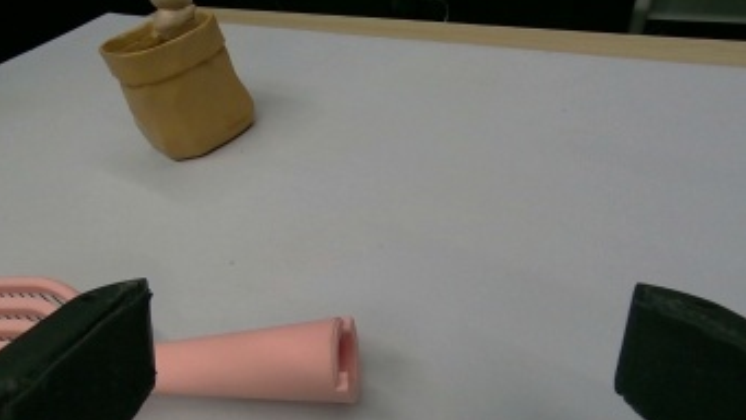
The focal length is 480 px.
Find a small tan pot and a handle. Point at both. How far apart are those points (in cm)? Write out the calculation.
Small tan pot: at (191, 101), depth ~ 31.1 cm
Handle: at (287, 362), depth ~ 16.7 cm
Offset across the image ~ 15.9 cm
Depth offset = 31.1 - 16.7 = 14.4 cm
Straight-line distance = sqrt(offset across the image**2 + depth offset**2) = sqrt(15.9**2 + 14.4**2) = 21.5 cm
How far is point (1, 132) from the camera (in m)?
0.44
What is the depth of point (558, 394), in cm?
16.9
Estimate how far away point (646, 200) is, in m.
0.23
